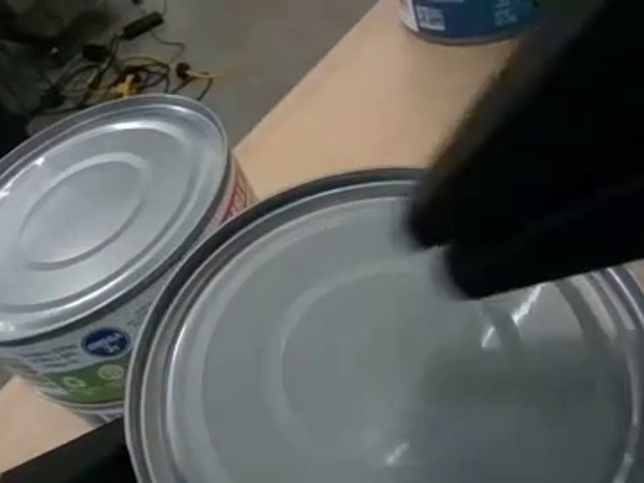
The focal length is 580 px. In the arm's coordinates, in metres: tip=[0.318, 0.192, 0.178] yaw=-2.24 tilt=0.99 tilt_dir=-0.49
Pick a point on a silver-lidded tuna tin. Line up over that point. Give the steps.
Silver-lidded tuna tin: at (403, 444)
Spot straight below the gripper: (396, 429)
Gap right in the image ≈ 0.005 m
Gap up in the image ≈ -0.014 m
Image right, in the arm's axes = (cos(yaw), sin(yaw)) = (cos(-2.24), sin(-2.24)) = (-0.620, -0.784)
Image up, in the arm's axes = (-sin(yaw), cos(yaw)) = (0.784, -0.620)
Move = gap right × image right + gap up × image up = 0.005 × (-0.620, -0.784) + (-0.014) × (0.784, -0.620) = (-0.014, 0.005) m
Goal = tip + move = (0.318, 0.192) + (-0.014, 0.005) = (0.304, 0.197) m
Length of the move = √((-0.014)² + 0.005²) = 0.015 m
Lined up before the move (within 0.02 m)? 0.015 < 0.02, so yes
